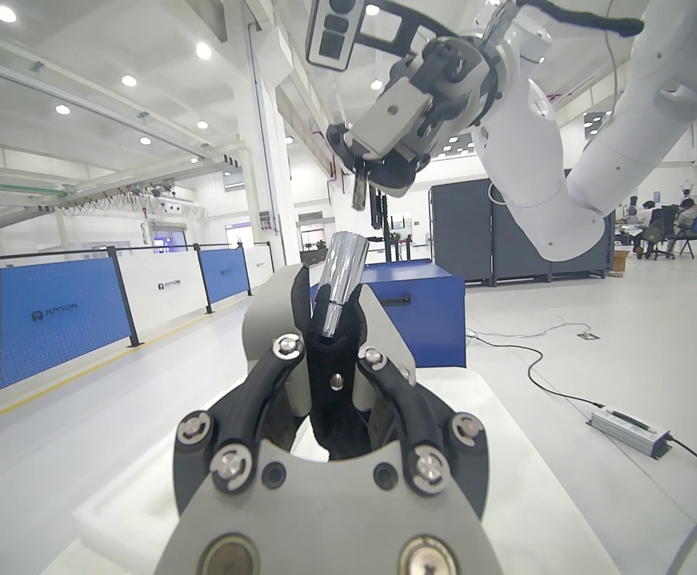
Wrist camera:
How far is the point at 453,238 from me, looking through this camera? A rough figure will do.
Maybe 397cm.
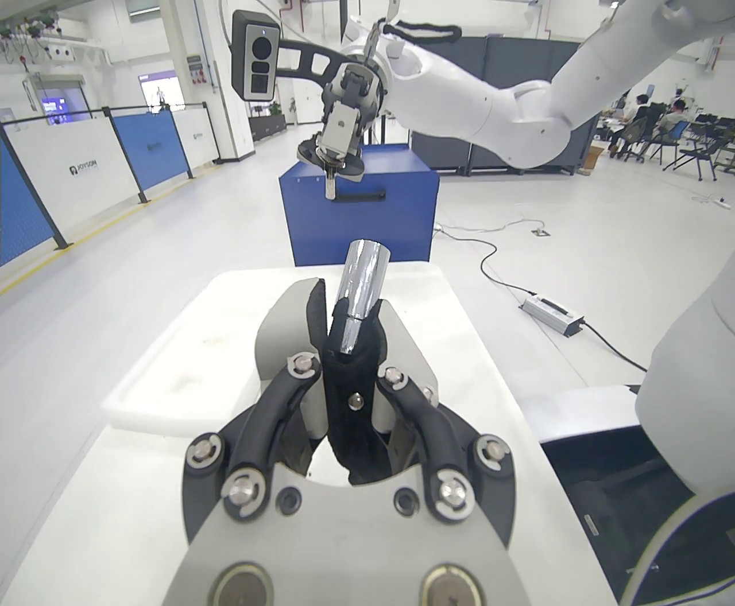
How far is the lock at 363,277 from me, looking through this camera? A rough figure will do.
Maybe 13cm.
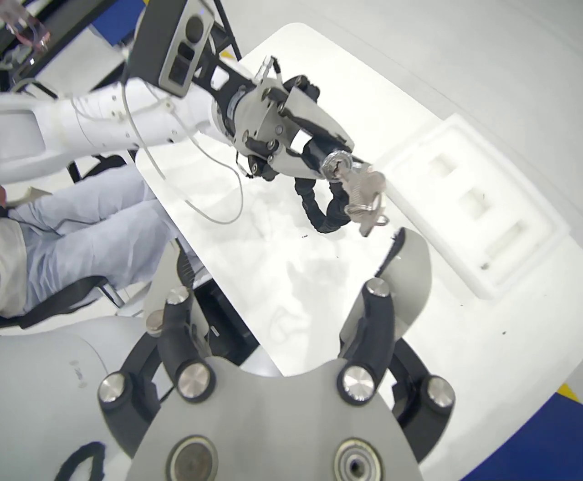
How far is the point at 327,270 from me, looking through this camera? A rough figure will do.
Maybe 44cm.
